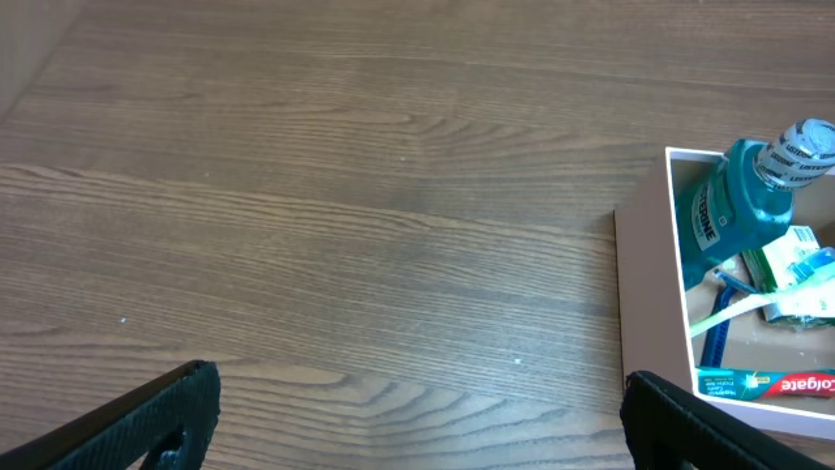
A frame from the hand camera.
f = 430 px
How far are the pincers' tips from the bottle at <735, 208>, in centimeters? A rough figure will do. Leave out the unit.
29
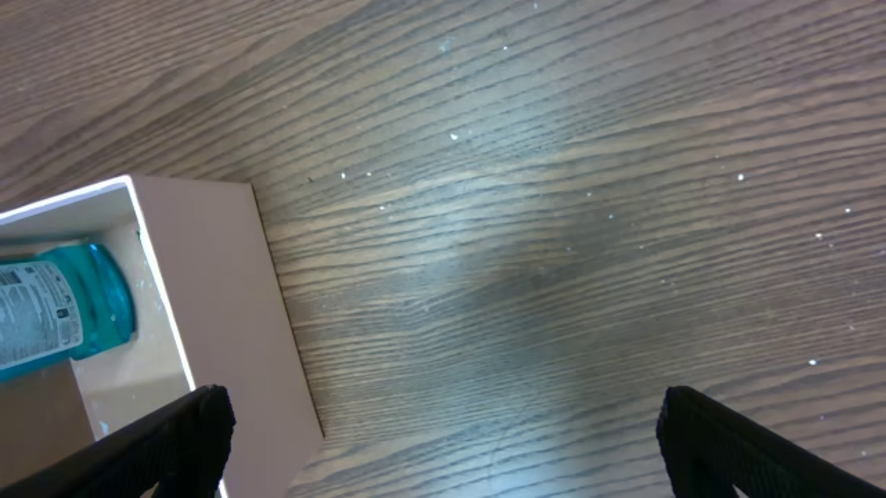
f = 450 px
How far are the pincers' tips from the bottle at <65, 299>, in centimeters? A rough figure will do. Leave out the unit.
30
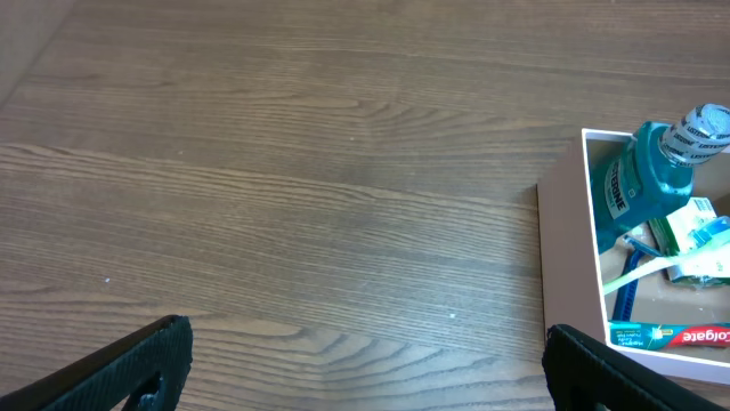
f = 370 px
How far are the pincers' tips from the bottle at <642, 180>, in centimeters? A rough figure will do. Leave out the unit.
29
